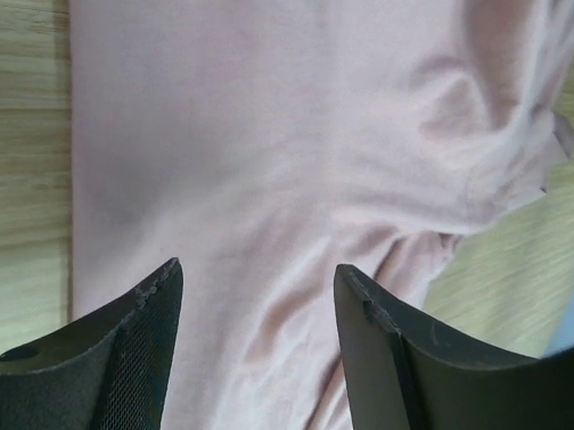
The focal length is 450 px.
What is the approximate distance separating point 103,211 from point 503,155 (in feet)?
0.726

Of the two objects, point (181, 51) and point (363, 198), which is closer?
point (181, 51)

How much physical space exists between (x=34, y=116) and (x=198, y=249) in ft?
0.248

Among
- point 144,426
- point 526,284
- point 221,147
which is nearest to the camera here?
point 144,426

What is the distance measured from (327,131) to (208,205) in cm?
6.0

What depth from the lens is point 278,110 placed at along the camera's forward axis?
17.1 cm

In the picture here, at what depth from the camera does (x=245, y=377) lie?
227 millimetres

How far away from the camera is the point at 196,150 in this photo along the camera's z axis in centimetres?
15.6

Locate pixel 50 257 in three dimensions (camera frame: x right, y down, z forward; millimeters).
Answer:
(-78, 14, 144)

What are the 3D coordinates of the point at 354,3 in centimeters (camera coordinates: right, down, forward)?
(2.6, -8.2, 17.4)

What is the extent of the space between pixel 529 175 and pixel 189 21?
26.5 cm

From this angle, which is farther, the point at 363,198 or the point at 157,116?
the point at 363,198

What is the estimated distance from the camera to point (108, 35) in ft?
0.413

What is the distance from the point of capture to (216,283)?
0.617 feet

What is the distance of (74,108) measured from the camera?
128 millimetres

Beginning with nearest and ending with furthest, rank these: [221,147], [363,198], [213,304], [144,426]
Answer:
[144,426] < [221,147] < [213,304] < [363,198]

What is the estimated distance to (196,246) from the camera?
0.174 m

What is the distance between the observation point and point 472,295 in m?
0.399

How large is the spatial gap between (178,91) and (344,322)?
0.293ft

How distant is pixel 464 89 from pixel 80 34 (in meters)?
0.182

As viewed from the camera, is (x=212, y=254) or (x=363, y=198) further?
(x=363, y=198)

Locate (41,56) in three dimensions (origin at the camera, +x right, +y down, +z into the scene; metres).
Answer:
(-0.068, -0.044, 0.120)

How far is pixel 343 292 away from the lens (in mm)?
132
